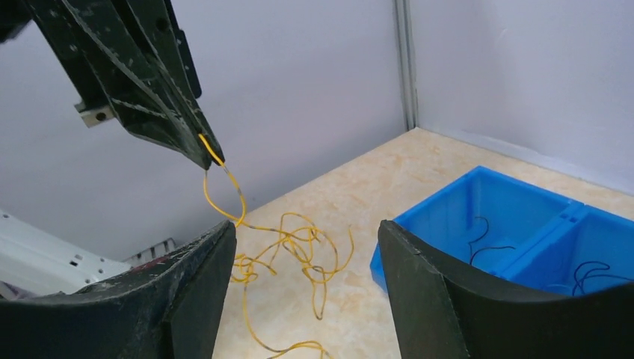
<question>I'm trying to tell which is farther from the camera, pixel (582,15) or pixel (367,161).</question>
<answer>Pixel (367,161).</answer>
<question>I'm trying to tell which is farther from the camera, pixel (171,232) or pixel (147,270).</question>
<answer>Pixel (171,232).</answer>
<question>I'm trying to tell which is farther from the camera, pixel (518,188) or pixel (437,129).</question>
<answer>Pixel (437,129).</answer>
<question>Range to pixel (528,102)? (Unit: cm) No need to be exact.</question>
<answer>Approximately 66 centimeters.</answer>
